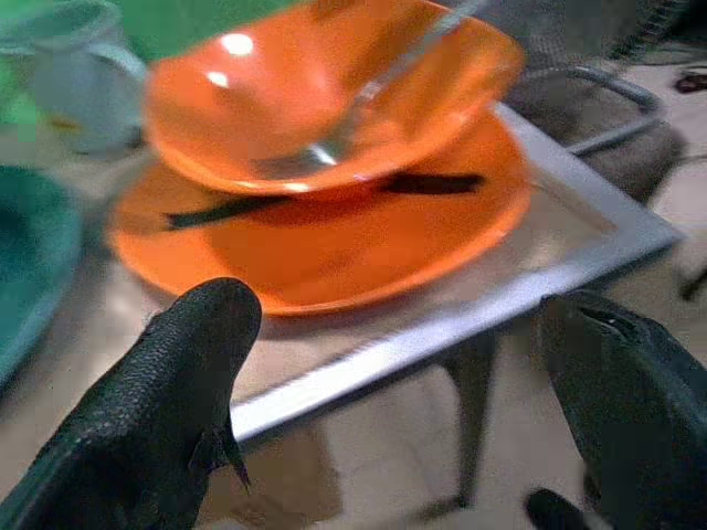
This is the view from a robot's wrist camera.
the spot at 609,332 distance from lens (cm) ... 7.5
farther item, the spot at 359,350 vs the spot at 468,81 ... spot at 468,81
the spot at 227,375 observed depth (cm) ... 8.2
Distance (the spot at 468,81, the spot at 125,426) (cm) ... 21.9
